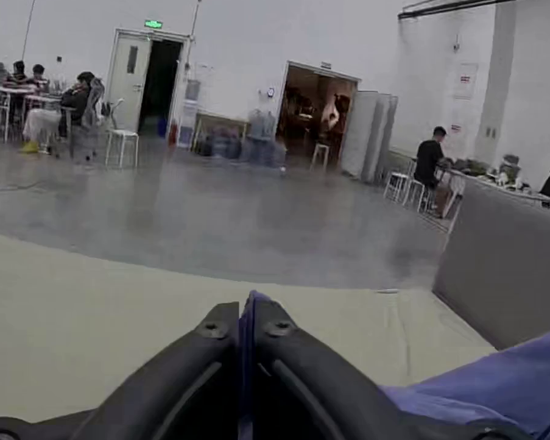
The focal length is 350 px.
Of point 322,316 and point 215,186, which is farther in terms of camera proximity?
point 215,186

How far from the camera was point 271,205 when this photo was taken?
4206 millimetres

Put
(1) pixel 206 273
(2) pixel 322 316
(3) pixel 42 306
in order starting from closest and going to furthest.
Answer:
1. (3) pixel 42 306
2. (2) pixel 322 316
3. (1) pixel 206 273

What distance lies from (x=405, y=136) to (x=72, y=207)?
714.4 centimetres

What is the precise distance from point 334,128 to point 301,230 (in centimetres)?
503.4

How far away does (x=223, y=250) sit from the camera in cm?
269.6

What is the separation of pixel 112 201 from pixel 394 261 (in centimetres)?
271.5

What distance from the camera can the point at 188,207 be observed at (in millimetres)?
3460

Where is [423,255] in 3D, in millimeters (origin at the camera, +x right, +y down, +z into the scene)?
(1578, 422, 3524)

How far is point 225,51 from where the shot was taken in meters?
6.118

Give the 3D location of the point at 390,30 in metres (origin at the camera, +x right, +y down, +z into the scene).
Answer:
(2.701, -4.103, 6.693)

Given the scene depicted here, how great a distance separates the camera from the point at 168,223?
2.906 metres

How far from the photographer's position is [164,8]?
553.4cm

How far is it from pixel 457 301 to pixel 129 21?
6.815m

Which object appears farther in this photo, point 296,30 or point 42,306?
point 296,30

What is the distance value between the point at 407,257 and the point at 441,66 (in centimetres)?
616.3

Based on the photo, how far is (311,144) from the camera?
8054 millimetres

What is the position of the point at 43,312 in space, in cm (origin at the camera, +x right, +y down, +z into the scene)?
(-61.4, 28.1, 79.4)

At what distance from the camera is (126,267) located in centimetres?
115.2

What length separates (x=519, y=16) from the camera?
582.0 cm

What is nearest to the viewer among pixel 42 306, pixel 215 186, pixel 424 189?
pixel 42 306

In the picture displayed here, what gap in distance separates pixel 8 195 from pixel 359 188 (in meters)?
5.535

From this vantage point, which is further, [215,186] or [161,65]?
[161,65]
